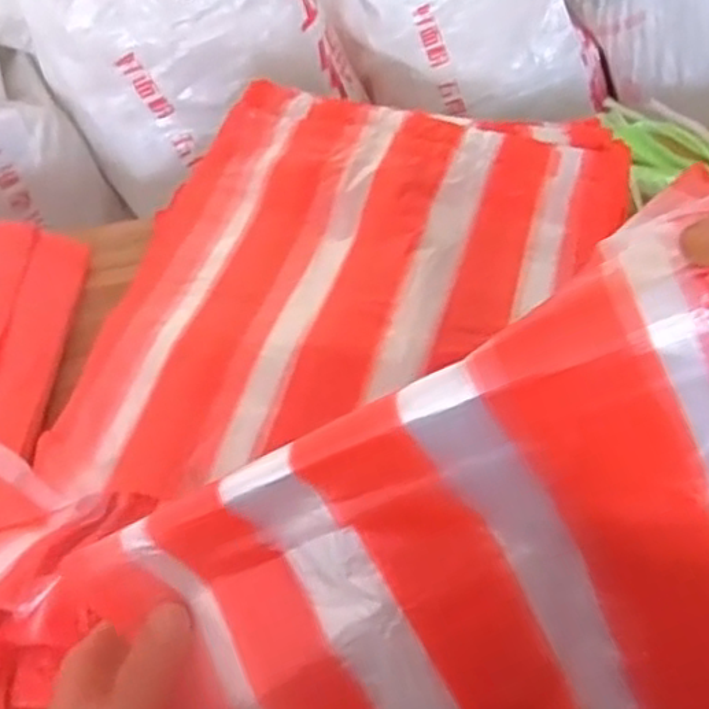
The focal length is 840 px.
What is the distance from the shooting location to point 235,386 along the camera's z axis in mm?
520

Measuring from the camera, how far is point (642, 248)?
275 millimetres

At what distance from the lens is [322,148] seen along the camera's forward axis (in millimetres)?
620

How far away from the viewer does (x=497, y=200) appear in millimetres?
609

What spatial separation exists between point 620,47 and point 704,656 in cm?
83.4

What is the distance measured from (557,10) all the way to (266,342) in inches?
22.76

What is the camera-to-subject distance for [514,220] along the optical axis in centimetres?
60.2

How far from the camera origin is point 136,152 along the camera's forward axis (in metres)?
0.86

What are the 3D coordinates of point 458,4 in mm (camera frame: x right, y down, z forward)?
(114, -384, 926)

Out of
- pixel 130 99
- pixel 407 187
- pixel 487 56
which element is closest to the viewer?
pixel 407 187

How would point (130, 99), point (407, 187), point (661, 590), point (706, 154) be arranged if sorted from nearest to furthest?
point (661, 590) < point (407, 187) < point (706, 154) < point (130, 99)

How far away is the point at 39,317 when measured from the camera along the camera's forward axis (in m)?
0.61

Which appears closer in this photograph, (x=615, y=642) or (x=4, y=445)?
(x=615, y=642)

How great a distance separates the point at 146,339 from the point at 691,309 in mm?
374

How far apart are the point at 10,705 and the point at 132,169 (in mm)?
568

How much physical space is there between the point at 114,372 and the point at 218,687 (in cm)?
23.7

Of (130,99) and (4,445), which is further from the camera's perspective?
(130,99)

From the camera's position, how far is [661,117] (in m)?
0.80

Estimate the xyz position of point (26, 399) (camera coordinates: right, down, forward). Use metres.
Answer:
(-0.221, 0.030, 0.567)

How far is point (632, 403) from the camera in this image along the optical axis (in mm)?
286

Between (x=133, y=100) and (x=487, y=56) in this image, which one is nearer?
(x=133, y=100)

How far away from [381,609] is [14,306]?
40.7cm

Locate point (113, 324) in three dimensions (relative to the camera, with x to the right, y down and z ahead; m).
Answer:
(-0.163, -0.020, 0.567)
